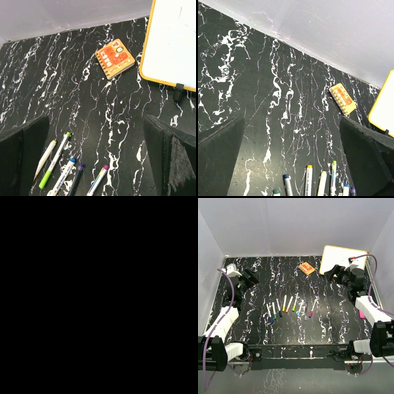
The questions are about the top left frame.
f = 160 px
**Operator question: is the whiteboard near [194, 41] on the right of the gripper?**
yes

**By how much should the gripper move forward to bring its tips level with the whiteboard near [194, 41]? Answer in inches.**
6.5 inches

